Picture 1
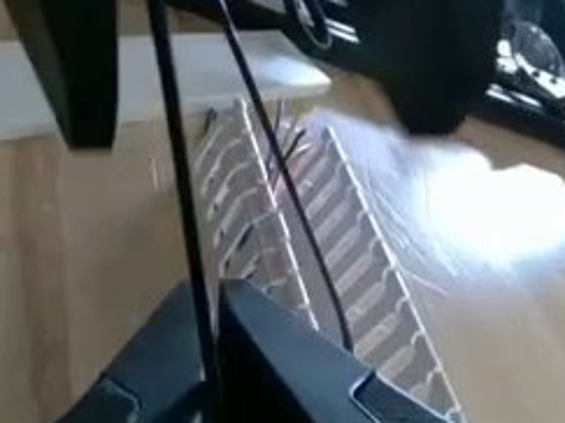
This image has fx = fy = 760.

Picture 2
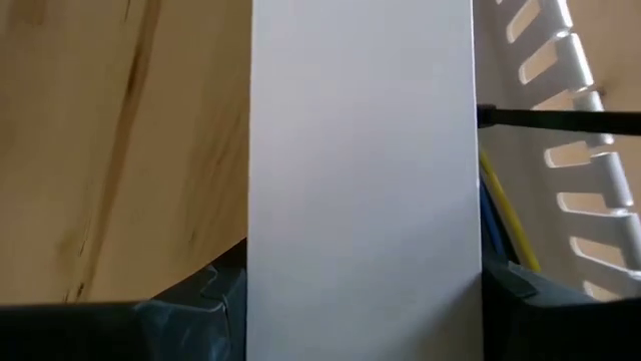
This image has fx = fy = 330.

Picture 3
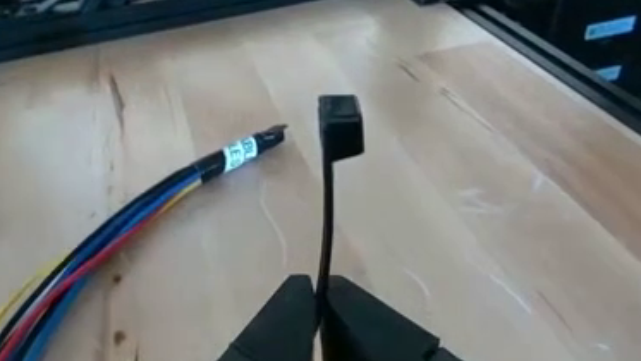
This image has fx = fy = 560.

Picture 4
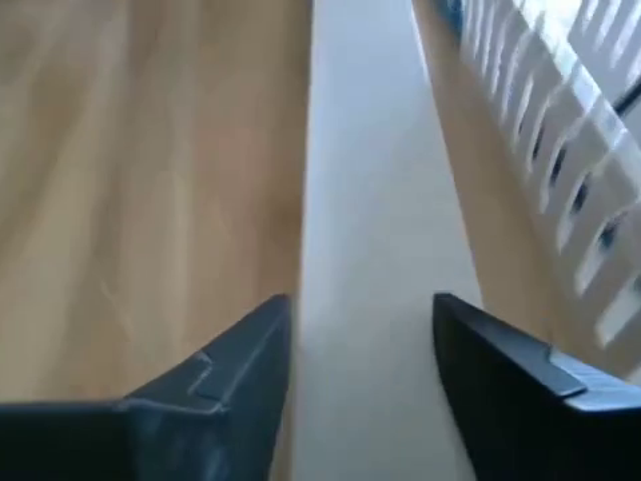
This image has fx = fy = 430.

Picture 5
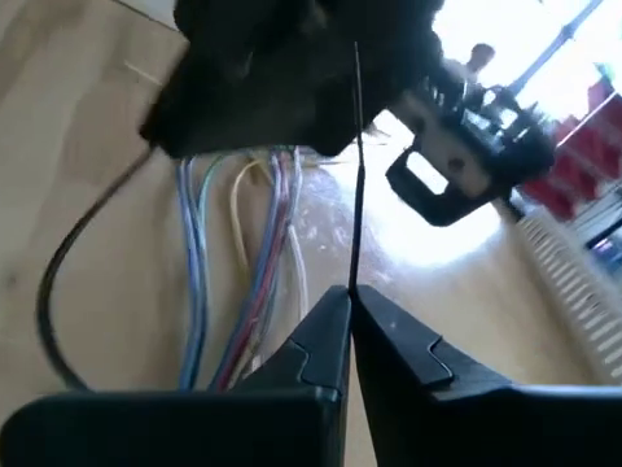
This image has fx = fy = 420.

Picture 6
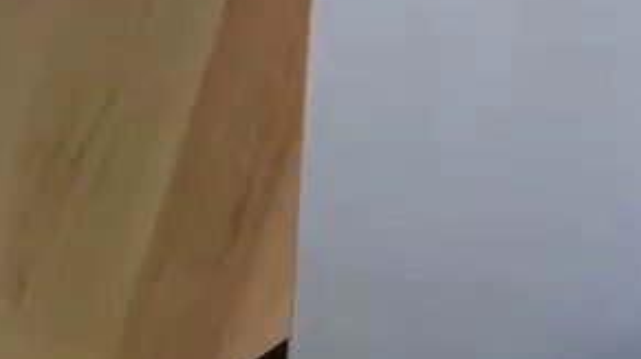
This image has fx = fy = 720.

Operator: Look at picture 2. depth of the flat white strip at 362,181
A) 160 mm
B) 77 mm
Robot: B) 77 mm
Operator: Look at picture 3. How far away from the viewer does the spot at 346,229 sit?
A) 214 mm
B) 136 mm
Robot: A) 214 mm
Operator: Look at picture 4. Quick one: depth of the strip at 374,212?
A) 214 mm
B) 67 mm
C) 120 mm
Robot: C) 120 mm
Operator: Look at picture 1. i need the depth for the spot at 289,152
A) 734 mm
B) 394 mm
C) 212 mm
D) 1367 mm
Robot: B) 394 mm
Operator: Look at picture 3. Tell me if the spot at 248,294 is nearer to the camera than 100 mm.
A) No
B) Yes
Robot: A) No
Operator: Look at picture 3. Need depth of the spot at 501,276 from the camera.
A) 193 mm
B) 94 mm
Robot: A) 193 mm
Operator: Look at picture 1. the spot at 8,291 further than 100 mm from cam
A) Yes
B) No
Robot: A) Yes
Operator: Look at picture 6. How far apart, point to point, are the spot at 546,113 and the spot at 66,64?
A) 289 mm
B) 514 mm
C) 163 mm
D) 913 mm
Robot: C) 163 mm
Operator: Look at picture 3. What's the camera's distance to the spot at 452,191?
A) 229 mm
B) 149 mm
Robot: A) 229 mm
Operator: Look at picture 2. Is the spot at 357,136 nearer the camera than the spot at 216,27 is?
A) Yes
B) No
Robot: A) Yes
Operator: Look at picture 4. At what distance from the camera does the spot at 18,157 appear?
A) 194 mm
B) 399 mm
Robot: A) 194 mm
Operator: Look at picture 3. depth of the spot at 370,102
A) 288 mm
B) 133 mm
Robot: A) 288 mm
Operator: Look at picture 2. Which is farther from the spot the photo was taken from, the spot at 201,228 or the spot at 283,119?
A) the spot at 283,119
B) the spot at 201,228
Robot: B) the spot at 201,228
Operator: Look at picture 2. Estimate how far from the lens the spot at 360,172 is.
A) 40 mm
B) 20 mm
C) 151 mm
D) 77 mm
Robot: D) 77 mm
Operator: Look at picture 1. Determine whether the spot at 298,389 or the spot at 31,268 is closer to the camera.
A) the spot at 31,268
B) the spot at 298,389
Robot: B) the spot at 298,389
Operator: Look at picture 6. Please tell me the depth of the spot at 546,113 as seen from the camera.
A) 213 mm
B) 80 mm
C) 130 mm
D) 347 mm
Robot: B) 80 mm
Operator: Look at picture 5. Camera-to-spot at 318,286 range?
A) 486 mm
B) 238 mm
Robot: B) 238 mm
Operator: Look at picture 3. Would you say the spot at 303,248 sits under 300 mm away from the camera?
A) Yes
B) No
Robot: A) Yes
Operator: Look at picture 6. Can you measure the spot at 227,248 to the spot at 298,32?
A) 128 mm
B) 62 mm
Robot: B) 62 mm
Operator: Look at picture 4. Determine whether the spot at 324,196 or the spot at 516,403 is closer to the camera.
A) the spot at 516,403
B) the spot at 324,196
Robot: A) the spot at 516,403
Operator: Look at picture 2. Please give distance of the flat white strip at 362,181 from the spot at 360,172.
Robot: 2 mm
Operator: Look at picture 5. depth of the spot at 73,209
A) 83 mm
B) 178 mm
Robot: B) 178 mm
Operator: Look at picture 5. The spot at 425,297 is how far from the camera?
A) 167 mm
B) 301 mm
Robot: B) 301 mm
